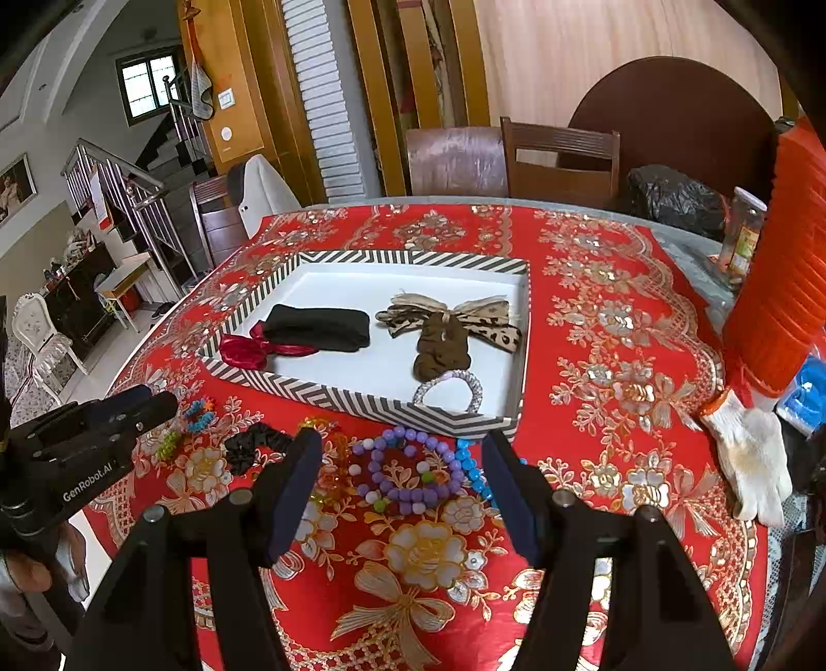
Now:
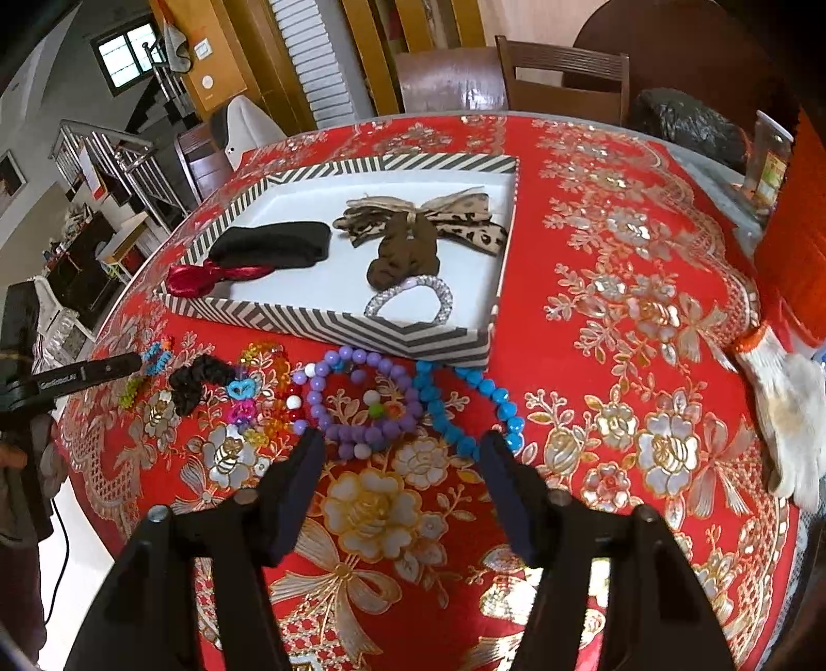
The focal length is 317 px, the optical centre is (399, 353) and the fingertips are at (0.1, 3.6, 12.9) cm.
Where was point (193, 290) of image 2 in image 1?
[252, 364]
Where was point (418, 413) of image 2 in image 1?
[461, 479]
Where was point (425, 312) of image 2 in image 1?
[460, 400]
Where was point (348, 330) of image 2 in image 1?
[407, 415]
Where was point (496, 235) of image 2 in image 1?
[514, 336]
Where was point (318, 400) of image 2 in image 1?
[378, 469]
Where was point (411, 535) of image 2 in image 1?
[460, 569]
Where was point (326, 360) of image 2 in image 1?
[383, 437]
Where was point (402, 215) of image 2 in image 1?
[438, 315]
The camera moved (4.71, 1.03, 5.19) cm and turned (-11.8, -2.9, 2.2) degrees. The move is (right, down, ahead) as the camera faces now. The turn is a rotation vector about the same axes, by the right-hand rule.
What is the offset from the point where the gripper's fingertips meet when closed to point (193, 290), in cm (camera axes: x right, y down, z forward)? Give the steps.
Match in image 1: (252, 364)
Lens distortion: too large to triangulate
Depth by eye ≈ 21.8 cm
Right of the camera ≈ -17.0 cm
Down from the camera ≈ -5.2 cm
From the fingertips = (right, down, depth) - fingertips = (-17.0, -5.2, 21.8) - (0.1, 3.6, 12.9) = (-17.1, -8.8, 8.9) cm
Would closing now pinch that exact spot? no
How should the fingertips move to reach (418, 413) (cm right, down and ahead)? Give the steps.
Match in image 1: (461, 479)
Lens distortion: too large to triangulate
Depth by eye ≈ 16.7 cm
Right of the camera = (x - centre x) * depth / focal length = (418 - 399) * 16.7 / 317 = 1.0 cm
Down from the camera = (y - centre y) * depth / focal length = (413 - 353) * 16.7 / 317 = 3.2 cm
From the fingertips = (right, down, depth) - fingertips = (1.0, 3.2, 16.7) - (0.1, 3.6, 12.9) = (0.9, -0.4, 3.8) cm
Would closing now pinch that exact spot? no
